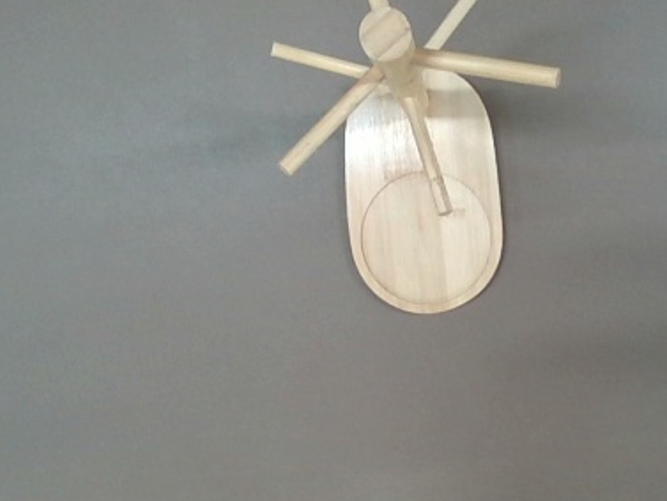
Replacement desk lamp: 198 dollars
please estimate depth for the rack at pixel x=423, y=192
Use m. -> About 0.614 m.
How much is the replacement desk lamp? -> 198 dollars
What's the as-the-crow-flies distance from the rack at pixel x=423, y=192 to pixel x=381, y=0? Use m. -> About 0.261 m.
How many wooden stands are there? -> Just one
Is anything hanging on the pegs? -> No, the pegs are all empty.
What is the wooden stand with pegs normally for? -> Hanging mugs or cups
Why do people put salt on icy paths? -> Salt lowers the freezing point of water, which helps the ice melt.
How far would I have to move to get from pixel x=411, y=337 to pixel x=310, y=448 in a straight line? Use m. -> About 0.149 m.
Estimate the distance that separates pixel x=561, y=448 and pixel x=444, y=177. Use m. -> About 0.280 m.
